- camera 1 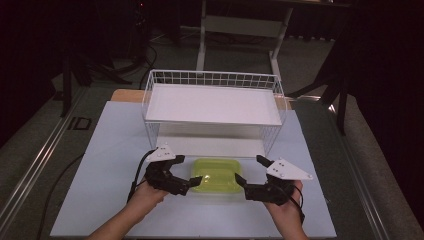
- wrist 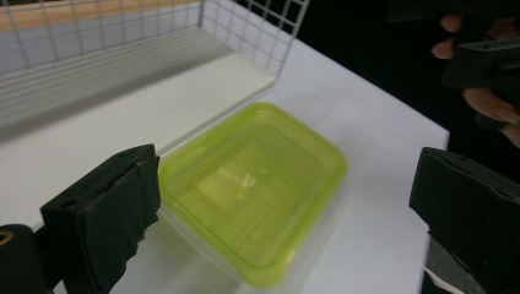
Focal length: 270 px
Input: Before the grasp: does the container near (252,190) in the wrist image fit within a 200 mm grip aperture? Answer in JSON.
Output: {"estimate": true}
